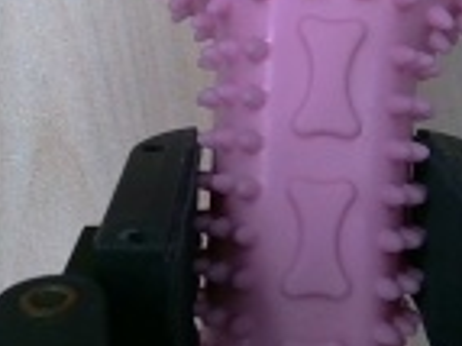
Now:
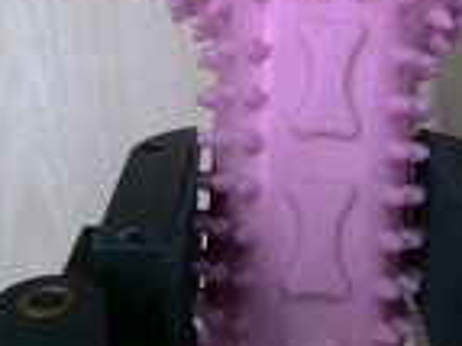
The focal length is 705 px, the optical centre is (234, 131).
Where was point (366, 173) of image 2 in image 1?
moved
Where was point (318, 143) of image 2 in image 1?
moved
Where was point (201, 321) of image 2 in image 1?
moved
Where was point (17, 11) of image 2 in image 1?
out of view
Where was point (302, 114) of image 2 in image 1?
moved
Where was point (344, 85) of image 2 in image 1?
moved
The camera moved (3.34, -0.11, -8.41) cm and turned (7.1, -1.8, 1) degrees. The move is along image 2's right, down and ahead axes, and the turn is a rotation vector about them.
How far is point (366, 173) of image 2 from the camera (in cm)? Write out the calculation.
Match in image 1: it moved, so can't triangulate
Depth ≈ 7.8 cm
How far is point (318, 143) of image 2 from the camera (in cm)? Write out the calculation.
Match in image 1: it moved, so can't triangulate
Depth ≈ 7.8 cm
